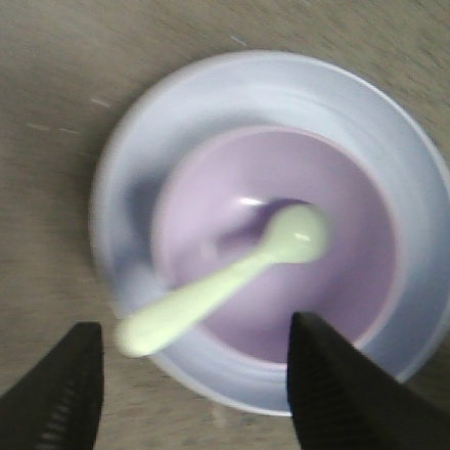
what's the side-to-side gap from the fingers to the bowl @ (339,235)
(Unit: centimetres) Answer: My estimate is 9.0 cm right.
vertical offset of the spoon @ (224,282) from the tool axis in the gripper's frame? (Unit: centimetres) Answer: You'd move 5.7 cm down.
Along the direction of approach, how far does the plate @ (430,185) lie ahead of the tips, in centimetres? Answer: 19.2 cm from the fingertips.
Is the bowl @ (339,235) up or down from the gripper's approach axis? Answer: It's down in the gripper's frame.
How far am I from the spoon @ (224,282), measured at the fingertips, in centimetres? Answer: 14.6 cm, roughly.
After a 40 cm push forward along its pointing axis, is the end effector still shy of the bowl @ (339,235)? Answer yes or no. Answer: no
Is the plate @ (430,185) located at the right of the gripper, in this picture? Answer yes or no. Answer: yes
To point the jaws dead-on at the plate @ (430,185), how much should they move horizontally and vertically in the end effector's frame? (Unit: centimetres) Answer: Shift 14.6 cm right and 2.3 cm down.
